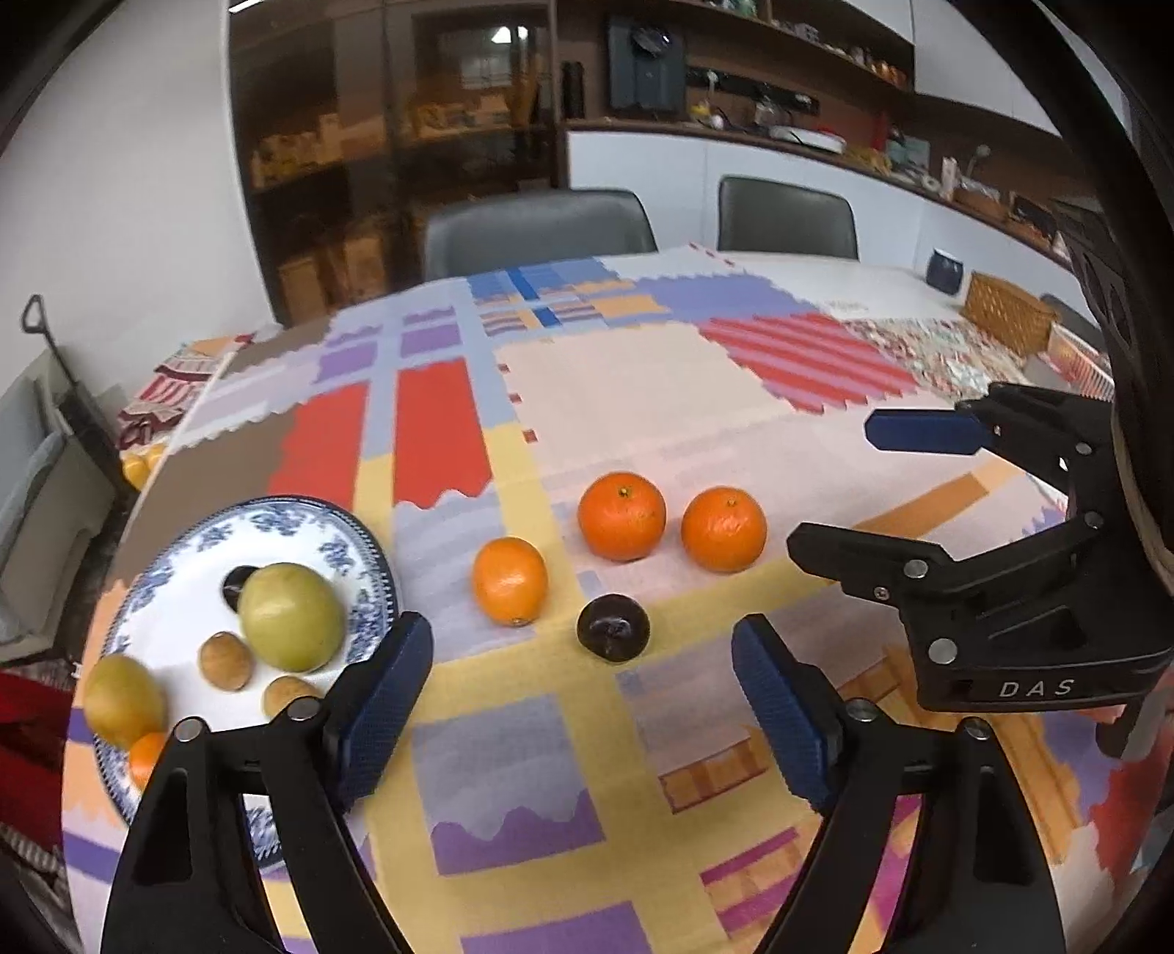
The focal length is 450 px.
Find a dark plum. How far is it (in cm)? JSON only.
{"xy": [613, 628], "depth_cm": 16.2}
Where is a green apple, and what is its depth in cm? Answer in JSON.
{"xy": [292, 617], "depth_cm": 14.7}
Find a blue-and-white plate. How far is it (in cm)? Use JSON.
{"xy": [353, 547], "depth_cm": 20.5}
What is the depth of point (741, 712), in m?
0.155
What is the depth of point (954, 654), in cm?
7.0
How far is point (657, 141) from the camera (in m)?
0.876
